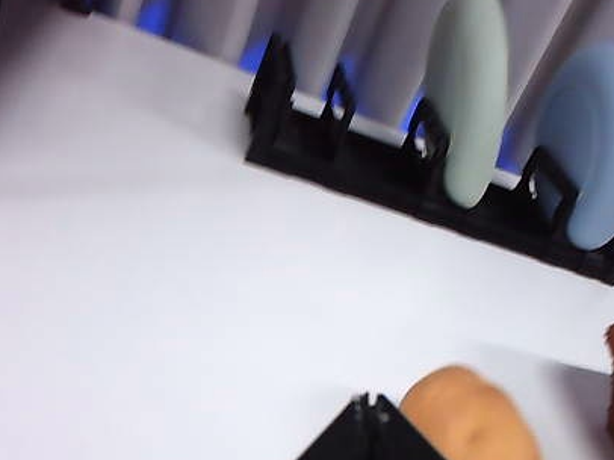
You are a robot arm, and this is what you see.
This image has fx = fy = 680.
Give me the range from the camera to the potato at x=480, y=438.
Around 305 millimeters.
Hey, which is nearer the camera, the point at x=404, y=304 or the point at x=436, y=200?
The point at x=404, y=304.
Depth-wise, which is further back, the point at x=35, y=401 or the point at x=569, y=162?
The point at x=569, y=162.
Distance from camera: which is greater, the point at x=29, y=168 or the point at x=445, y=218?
The point at x=445, y=218.
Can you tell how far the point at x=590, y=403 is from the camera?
Around 481 millimeters.
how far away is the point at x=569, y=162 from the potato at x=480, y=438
Around 424 millimeters.
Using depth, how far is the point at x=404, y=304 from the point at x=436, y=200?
Around 159 millimeters.
